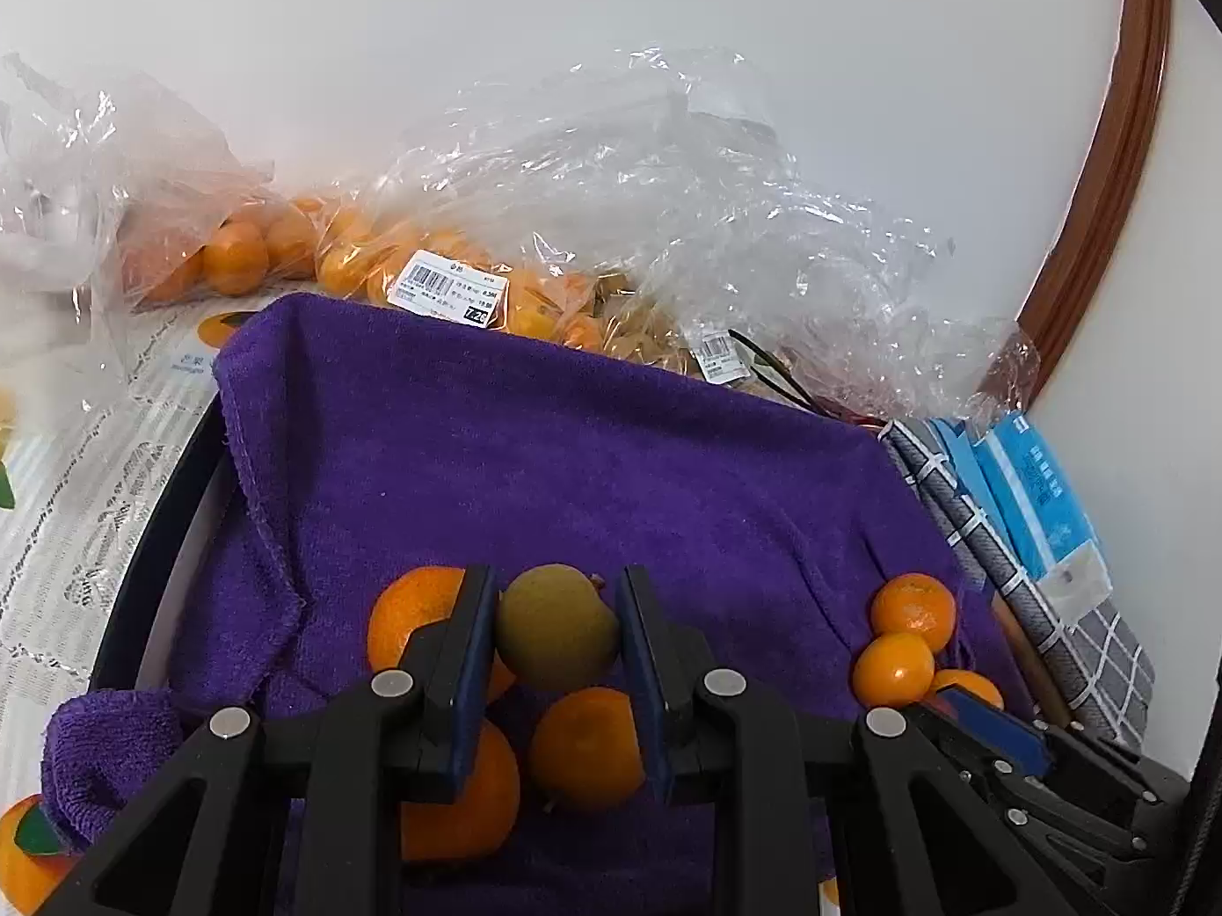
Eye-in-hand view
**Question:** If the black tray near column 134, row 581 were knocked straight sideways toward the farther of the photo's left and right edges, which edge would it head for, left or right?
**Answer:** right

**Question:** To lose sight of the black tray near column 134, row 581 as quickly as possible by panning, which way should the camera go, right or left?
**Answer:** right

